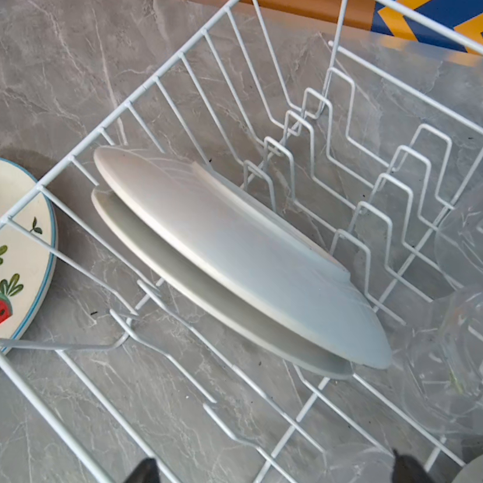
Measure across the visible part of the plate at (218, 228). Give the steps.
Real size ≈ 16.1 cm
Edge pixels: (110, 148), (390, 355)
Size in pixels = √((390 − 110)² + (355 − 148)²) = 348 px
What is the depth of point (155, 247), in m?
0.165
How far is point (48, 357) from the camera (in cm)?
32.2
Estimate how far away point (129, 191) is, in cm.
15.6
